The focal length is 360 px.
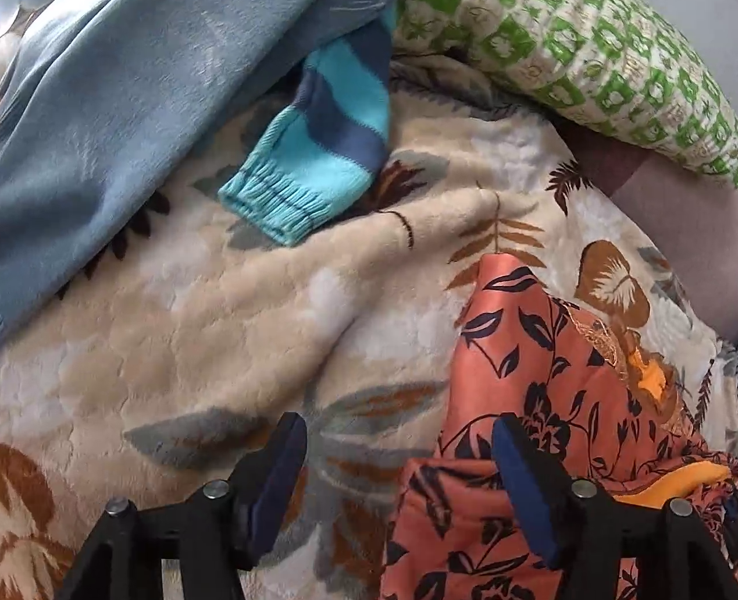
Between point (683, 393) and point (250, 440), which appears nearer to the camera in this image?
point (250, 440)

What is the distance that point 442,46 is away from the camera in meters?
0.254

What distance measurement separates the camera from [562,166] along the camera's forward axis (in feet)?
1.121

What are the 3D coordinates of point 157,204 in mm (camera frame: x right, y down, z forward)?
(-124, -57, 177)

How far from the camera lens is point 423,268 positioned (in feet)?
0.724

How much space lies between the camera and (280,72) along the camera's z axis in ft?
0.646

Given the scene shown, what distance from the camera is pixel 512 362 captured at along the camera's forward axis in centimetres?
17.8

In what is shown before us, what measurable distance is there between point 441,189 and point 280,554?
0.246 m

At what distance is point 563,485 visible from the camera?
0.071m

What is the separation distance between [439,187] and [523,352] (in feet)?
0.433

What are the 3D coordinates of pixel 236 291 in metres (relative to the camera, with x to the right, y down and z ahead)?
(-0.067, -0.005, 0.173)

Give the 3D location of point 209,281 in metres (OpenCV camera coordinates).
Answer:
(-0.083, -0.010, 0.172)

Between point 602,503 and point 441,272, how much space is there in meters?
0.180

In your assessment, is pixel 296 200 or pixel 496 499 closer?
pixel 496 499

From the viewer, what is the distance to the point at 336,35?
0.193 m

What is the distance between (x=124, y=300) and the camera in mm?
150

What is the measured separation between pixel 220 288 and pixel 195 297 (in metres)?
0.014

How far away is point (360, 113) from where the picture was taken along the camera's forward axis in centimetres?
23.1

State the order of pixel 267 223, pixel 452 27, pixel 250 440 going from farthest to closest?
pixel 452 27 > pixel 267 223 > pixel 250 440

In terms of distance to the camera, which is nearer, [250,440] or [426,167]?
[250,440]

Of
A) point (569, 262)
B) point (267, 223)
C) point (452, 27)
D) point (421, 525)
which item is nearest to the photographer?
point (421, 525)

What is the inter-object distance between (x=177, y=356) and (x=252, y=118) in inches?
6.50

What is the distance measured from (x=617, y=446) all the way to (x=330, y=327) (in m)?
0.235
